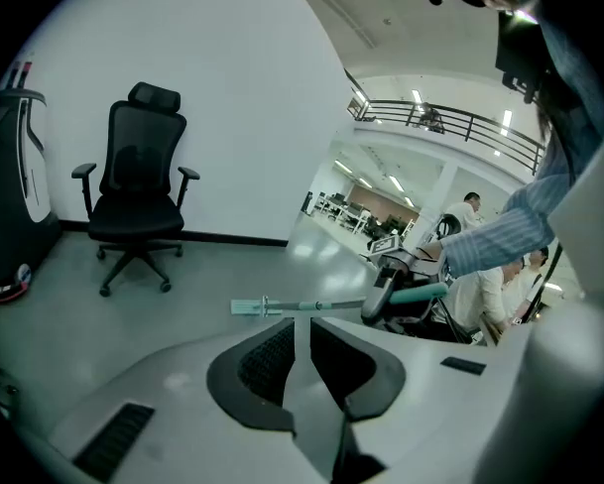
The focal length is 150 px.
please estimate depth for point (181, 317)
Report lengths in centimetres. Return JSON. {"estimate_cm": 66.3}
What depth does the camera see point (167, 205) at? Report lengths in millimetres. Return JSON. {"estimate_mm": 751}
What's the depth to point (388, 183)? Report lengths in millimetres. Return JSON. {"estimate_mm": 4659}
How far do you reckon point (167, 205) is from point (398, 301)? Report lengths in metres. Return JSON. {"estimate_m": 1.205}
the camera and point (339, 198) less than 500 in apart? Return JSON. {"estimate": true}
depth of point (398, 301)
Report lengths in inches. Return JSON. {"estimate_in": 9.1}
